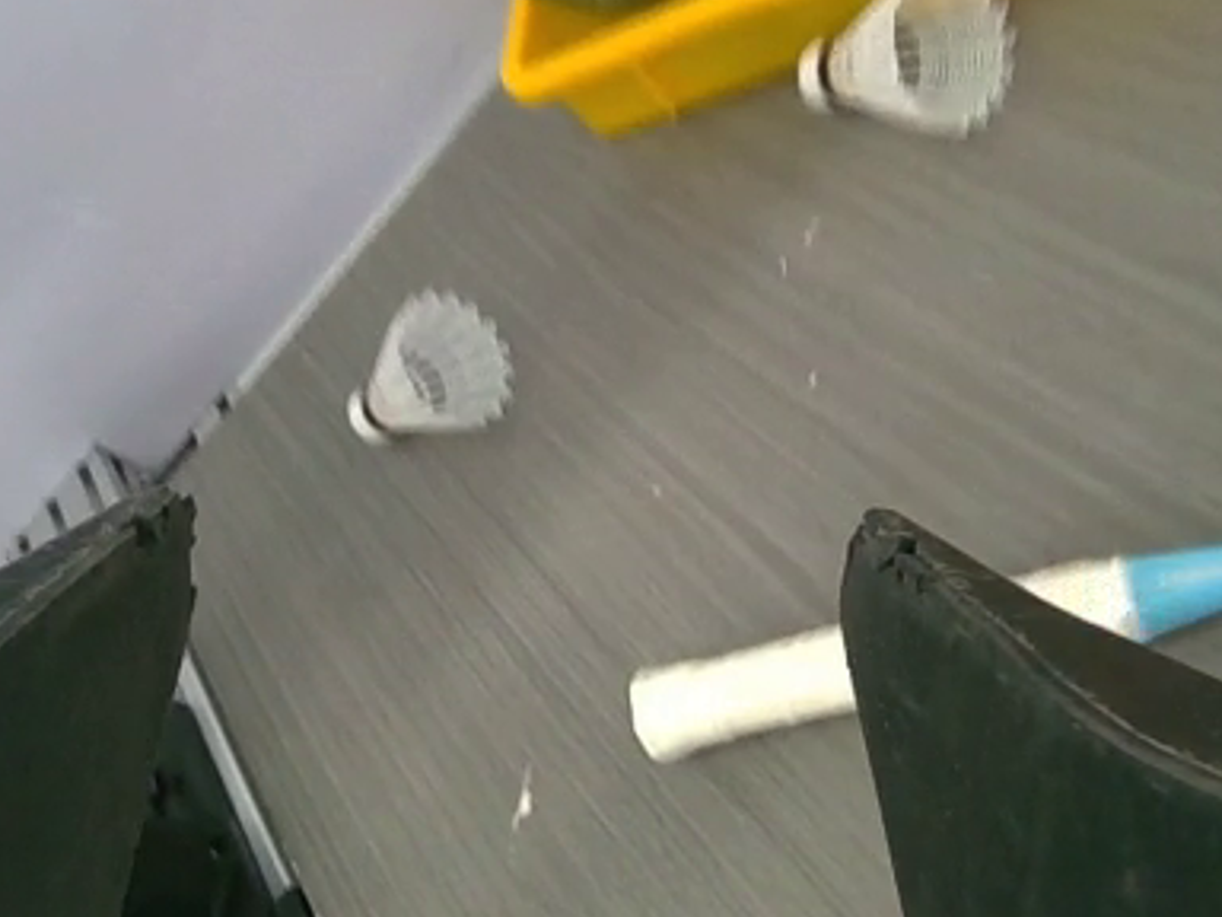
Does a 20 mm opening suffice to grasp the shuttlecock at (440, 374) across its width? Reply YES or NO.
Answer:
NO
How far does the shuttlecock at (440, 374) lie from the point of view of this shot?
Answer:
Approximately 54.4 cm.
